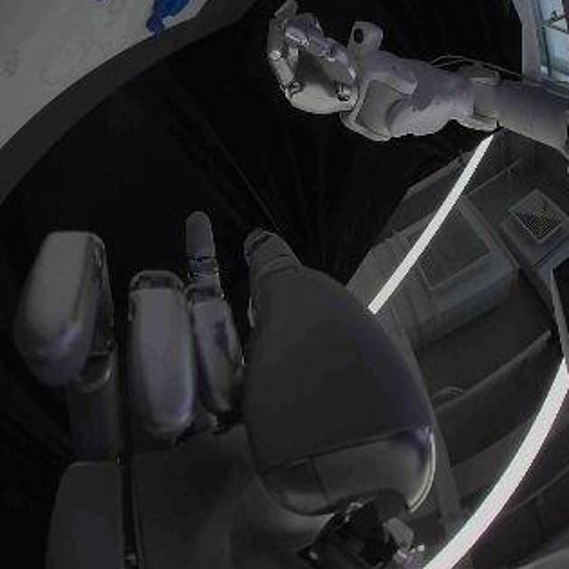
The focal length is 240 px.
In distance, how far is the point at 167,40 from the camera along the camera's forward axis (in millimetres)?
321

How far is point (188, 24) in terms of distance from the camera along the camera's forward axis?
1.115 feet

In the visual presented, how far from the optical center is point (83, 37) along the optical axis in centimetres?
12.7

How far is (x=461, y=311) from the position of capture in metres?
2.115

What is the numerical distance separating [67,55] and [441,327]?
2790 millimetres

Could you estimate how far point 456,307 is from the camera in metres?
2.071

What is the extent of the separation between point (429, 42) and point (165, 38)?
127.7cm

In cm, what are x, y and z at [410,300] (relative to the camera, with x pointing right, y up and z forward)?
(123.8, -12.9, 222.9)

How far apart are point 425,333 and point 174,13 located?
260.0 cm

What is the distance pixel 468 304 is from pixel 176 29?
9.005 ft

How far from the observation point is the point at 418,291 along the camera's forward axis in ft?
7.352

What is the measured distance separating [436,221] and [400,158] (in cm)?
80.6

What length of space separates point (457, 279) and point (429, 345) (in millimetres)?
609

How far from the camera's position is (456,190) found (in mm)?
1757

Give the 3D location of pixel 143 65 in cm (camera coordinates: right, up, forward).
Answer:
(-24.4, 31.8, 32.1)

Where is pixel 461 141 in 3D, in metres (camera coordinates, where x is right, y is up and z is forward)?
(1.161, 0.714, 1.252)

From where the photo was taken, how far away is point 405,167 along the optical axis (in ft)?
4.051

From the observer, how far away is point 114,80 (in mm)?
267
